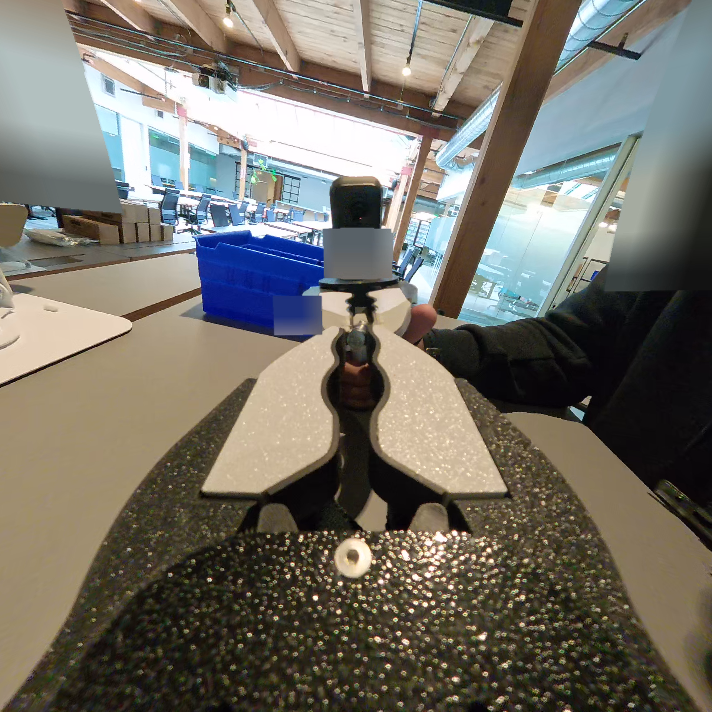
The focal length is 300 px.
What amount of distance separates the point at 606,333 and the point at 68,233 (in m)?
3.001

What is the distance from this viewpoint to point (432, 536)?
0.054 meters

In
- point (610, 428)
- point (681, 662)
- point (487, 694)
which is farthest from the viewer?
point (610, 428)

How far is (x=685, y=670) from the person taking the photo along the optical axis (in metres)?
0.157

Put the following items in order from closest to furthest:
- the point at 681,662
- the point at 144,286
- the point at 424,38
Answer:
the point at 681,662, the point at 144,286, the point at 424,38

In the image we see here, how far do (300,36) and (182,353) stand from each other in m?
6.100

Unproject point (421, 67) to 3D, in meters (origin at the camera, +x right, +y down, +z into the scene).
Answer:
(0.952, -4.196, 4.347)

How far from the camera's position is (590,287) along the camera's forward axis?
39.6 centimetres

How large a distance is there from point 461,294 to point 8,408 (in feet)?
6.268

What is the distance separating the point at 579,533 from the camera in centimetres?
5.8

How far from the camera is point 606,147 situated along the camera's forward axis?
2.793m

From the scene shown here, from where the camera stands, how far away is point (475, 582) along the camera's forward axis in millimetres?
47

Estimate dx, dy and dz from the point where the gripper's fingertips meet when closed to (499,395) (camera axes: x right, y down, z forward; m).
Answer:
(0.183, 0.059, 0.236)

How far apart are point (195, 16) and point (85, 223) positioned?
4.234 meters

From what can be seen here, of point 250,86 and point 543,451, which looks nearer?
point 543,451

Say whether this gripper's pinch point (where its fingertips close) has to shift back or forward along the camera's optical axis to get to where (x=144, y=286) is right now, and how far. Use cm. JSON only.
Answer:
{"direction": "forward", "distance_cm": 32.1}

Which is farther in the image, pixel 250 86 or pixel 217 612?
pixel 250 86

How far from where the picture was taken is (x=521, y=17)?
9.468 ft

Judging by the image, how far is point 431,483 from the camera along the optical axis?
0.216 feet

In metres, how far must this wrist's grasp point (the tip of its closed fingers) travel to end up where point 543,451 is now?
0.278

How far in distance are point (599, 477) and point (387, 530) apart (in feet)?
0.789

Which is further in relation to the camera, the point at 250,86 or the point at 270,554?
the point at 250,86

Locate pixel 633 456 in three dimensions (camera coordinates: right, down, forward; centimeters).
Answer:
(29.6, 10.7, 31.9)

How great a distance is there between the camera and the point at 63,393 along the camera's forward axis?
0.230 m

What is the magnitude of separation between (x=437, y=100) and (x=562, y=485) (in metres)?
6.282

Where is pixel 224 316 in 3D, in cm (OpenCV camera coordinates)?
(-18.7, -5.6, 42.6)

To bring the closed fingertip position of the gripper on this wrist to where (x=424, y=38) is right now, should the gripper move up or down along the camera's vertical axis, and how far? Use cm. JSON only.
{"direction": "up", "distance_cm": 391.6}
